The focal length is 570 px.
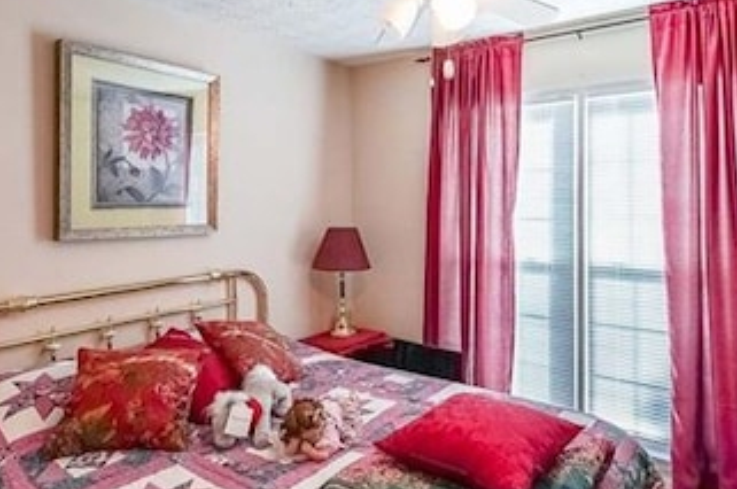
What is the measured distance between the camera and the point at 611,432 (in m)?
2.07

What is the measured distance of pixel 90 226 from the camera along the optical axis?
2.68 meters

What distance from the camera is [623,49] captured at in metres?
2.81

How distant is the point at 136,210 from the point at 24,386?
34.5 inches

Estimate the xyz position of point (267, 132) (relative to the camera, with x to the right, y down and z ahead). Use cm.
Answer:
(-58, -69, 343)

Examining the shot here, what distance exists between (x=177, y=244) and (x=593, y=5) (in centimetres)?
242

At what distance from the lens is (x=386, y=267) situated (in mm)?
3847

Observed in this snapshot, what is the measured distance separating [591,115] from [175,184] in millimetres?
2216

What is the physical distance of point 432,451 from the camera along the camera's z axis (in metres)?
1.73

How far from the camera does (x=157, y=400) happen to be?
7.11ft

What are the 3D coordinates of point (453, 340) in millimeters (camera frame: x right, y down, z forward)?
(530, 559, 3459)

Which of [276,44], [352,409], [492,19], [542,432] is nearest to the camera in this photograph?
[542,432]

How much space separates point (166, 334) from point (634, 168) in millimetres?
2463

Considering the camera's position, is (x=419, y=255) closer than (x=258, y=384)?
No

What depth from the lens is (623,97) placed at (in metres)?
2.87

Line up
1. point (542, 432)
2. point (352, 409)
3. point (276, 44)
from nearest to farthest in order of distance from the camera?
1. point (542, 432)
2. point (352, 409)
3. point (276, 44)

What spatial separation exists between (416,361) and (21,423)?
77.7 inches

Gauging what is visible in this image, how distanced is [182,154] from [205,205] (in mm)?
291

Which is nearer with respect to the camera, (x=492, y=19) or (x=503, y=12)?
(x=503, y=12)

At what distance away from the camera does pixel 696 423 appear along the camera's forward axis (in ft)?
8.63

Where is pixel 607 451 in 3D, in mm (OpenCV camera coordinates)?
(815, 686, 1926)

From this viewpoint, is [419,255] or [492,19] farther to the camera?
[419,255]

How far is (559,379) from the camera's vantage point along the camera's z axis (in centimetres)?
324
